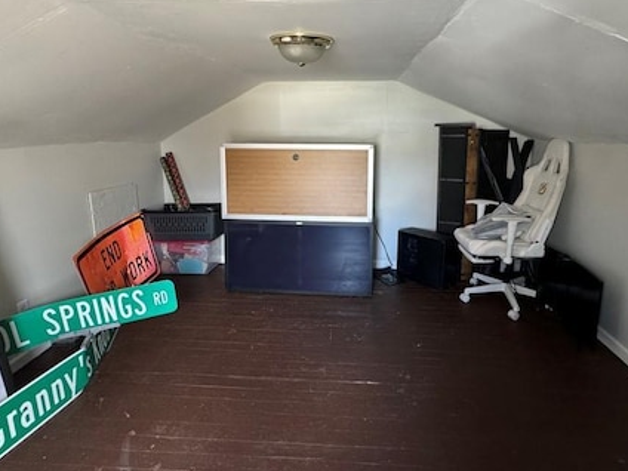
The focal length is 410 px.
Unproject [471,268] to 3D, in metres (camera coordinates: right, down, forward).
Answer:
(1.42, 0.28, 3.61)

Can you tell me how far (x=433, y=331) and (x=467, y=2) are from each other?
212 cm

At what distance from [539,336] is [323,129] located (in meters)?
2.38

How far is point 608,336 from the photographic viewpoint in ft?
8.28

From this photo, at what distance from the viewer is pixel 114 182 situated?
3254 millimetres

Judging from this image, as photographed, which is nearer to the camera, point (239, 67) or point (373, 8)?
point (373, 8)

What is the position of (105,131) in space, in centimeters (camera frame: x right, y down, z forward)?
(-141, -73, 284)

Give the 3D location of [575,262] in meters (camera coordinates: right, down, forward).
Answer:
(1.76, 0.17, 2.66)

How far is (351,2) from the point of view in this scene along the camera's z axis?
1344 millimetres

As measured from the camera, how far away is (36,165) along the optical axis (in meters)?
2.51

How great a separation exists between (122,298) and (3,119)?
0.98m

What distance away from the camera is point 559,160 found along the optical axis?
2711mm

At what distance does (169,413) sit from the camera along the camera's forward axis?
2.14 m

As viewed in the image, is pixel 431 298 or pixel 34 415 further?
pixel 431 298

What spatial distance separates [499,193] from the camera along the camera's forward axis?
3.43m

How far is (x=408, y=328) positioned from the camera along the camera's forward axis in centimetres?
287

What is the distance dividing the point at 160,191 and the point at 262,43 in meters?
2.40

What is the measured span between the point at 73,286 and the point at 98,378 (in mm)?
808

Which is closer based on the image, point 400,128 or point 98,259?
point 98,259

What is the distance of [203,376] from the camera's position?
242cm

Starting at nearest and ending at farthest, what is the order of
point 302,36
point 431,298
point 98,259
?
point 302,36
point 98,259
point 431,298

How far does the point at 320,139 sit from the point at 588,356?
8.54ft

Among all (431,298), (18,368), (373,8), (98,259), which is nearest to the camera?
(373,8)
